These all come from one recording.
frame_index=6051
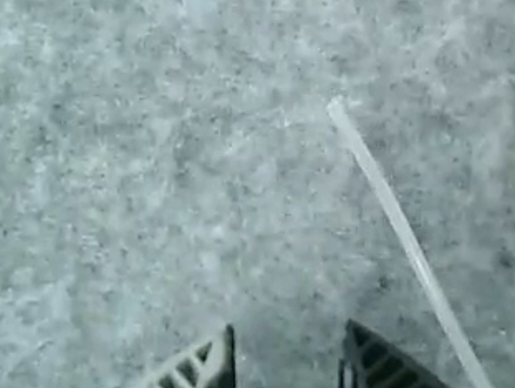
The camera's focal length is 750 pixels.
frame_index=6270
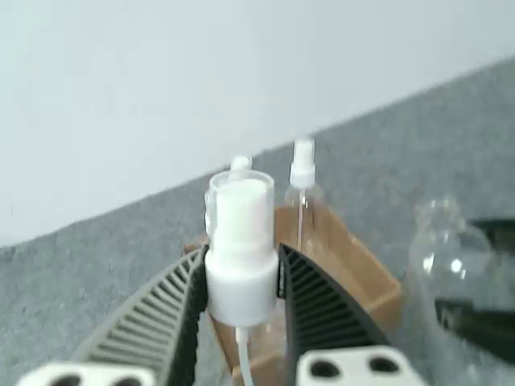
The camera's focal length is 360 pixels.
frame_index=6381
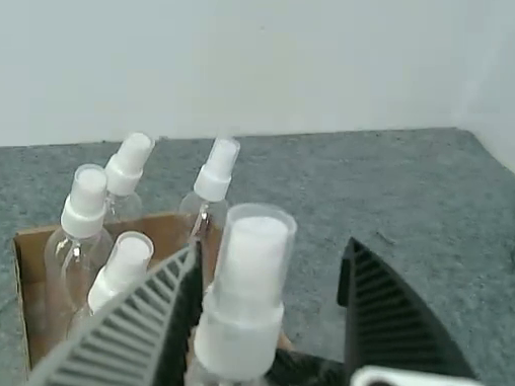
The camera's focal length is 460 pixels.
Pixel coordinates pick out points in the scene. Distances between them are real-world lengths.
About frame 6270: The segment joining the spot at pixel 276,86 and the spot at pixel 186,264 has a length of 472mm.
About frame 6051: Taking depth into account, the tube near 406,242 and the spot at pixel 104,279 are 66mm apart.
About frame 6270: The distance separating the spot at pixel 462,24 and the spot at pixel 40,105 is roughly 648mm.
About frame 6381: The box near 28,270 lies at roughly 386mm from the camera.
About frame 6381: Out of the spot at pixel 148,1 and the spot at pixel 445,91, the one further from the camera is the spot at pixel 445,91.
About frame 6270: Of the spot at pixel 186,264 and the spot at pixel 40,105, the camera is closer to the spot at pixel 186,264.
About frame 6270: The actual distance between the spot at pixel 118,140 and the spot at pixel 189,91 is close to 123mm.
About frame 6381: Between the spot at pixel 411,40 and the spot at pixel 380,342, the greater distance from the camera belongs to the spot at pixel 411,40.
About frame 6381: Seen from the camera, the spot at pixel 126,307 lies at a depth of 98mm.
